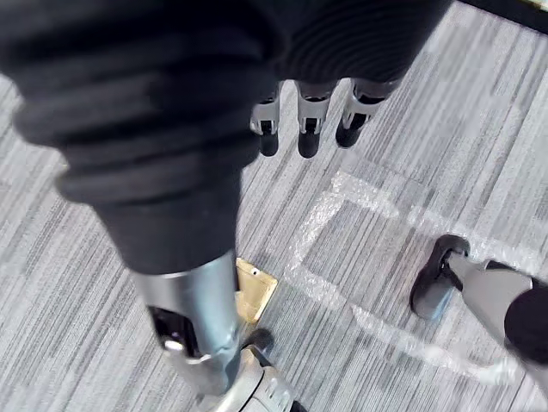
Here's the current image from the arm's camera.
What's the distance from my viewpoint to the point at <144, 163>? (Unit: cm) Number only.
5.3
Which is the more distant of the point at <59, 48> and the point at <272, 327>?
point at <272, 327>
i need the depth for the brass floor plate at pixel <253, 287>
(Unit: cm) Number only.
56.6
Tell me if the point at <271, 90> is nearer to the camera than 3 centimetres. (yes/no)
No
How far does the point at <442, 90> lie from the point of view of this shot? (Unit: cm) Number only.
60.9
From the viewpoint of this shot, is the point at <116, 317> under 80 centimetres away? (yes/no)
Yes
Length of the straight line joining the point at <442, 90> and the brass floor plate at pixel <253, 287>? (Unit: cm) Number only.
61.6
How far off is the point at <144, 163> from the point at <116, 317>? (Unit: cm) Number only.
68.3
